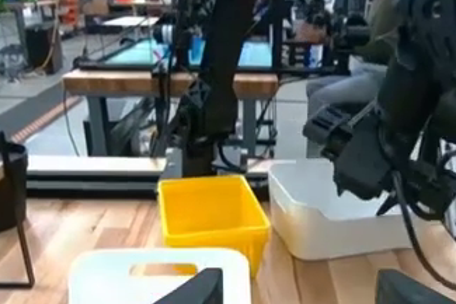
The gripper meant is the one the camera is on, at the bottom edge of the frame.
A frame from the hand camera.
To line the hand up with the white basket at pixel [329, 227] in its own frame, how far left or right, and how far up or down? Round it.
Right 7 cm, then down 15 cm.
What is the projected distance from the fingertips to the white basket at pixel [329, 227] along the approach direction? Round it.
42 cm.
